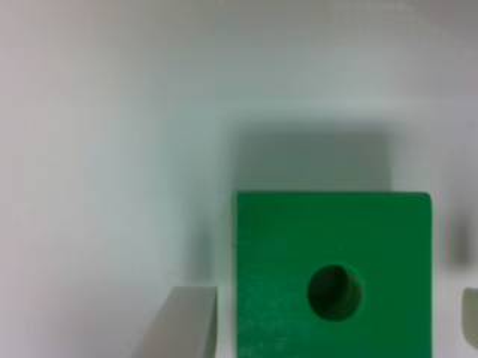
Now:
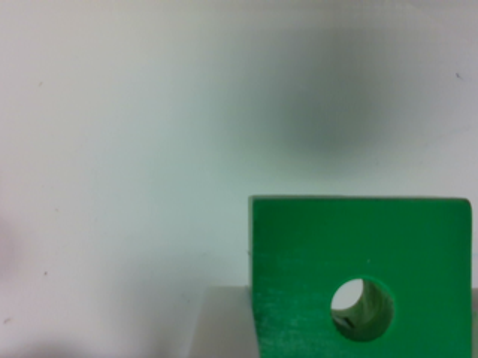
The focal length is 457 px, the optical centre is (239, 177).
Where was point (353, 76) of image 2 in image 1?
[373, 30]
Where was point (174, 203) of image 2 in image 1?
[129, 201]
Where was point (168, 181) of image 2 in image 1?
[121, 170]
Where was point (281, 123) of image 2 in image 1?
[277, 92]
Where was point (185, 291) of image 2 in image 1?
[145, 323]
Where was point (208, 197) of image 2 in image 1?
[177, 193]
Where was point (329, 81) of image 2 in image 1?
[341, 36]
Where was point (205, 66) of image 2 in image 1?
[173, 13]
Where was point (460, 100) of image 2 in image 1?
out of view
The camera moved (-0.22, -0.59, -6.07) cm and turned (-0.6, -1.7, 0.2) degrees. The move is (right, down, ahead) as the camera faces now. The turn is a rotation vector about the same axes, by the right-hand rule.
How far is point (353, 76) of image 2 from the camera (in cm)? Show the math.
Same point in image 1: (373, 30)
Lens distortion: small
With the camera's turn undone = (373, 30) rotated by (0.6, 1.7, -0.2) degrees = (388, 23)
Shift in y = 23 - 76 = -53 px
Pixels from centre = 23 - 177 = -154 px
Depth = (focal length · move down - pixels from centre · move ahead) / shift = (457 · (-0.59) - (-154) · (-6.07)) / (-53) = (-269.63 - 934.78) / (-53) = -1204.41 / (-53) = 22.7 cm
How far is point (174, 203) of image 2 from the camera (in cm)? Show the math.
Same point in image 1: (129, 201)
Lens distortion: small
With the camera's turn undone = (129, 201) rotated by (0.6, 1.7, -0.2) degrees = (143, 196)
Shift in x = 143 - 174 = -31 px
Pixels from centre = 143 - 239 = -96 px
Depth = (focal length · move right - pixels from centre · move ahead) / shift = (457 · (-0.22) - (-96) · (-6.07)) / (-31) = (-100.54 - 582.72) / (-31) = -683.26 / (-31) = 22.0 cm
